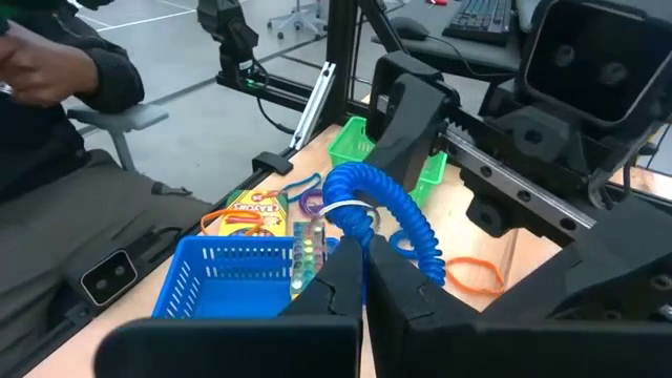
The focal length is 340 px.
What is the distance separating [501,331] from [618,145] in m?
0.15

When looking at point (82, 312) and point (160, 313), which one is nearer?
point (160, 313)

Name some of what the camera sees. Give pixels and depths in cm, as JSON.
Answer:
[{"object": "blue coil", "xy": [411, 217], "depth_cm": 12.6}]

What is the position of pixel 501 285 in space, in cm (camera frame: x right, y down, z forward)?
(18.7, 10.4, 37.6)

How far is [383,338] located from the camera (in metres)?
0.08

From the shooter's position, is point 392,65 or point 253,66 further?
point 253,66

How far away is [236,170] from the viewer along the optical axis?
70.93 inches

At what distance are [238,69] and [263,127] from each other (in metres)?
1.50

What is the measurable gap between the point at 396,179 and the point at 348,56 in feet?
1.44

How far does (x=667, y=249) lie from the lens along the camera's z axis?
4.11 inches

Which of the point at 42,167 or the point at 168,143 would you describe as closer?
the point at 42,167

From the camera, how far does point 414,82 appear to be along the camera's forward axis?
162mm

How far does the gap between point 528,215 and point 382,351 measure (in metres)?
0.12

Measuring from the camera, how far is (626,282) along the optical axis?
115 millimetres

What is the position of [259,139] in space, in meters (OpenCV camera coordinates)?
(-0.439, -0.312, 2.047)

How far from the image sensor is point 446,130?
6.78 inches

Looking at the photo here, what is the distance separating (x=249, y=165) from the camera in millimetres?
1846

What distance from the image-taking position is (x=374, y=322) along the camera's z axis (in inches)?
3.28
